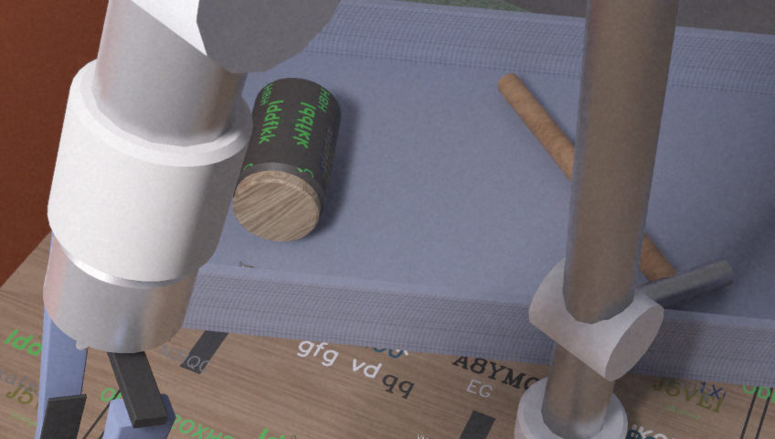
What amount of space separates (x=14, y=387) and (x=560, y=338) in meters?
0.460

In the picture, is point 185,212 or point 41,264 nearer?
point 185,212

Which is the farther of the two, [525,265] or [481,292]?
[525,265]

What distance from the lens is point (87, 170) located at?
0.466m

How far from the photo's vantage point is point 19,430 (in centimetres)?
108.9

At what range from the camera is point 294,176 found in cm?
119.4

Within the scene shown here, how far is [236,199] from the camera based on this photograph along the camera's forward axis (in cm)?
120.4

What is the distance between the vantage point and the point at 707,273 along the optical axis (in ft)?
3.943

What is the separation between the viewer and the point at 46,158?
1.678 m

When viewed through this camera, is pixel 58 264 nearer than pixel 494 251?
Yes

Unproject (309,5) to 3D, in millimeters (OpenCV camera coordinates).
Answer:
(-25, -69, 435)

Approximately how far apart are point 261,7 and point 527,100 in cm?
96.2

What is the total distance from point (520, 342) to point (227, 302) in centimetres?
25.0

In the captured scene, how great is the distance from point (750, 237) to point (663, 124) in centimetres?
16.9

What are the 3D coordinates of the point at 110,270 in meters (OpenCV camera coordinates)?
(-0.100, 0.018, 0.487)

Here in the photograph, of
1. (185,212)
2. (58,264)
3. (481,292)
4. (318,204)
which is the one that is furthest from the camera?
(318,204)

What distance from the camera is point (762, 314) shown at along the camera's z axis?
3.953ft

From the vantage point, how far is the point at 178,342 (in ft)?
3.805

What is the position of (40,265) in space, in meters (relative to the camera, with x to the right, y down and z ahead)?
(-0.313, 0.042, 1.216)

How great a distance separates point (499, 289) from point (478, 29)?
0.318 metres

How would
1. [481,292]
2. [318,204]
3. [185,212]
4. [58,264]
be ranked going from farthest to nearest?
[318,204] → [481,292] → [58,264] → [185,212]

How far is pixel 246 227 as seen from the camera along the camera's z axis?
4.028 feet

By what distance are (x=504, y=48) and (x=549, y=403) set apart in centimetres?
48.3
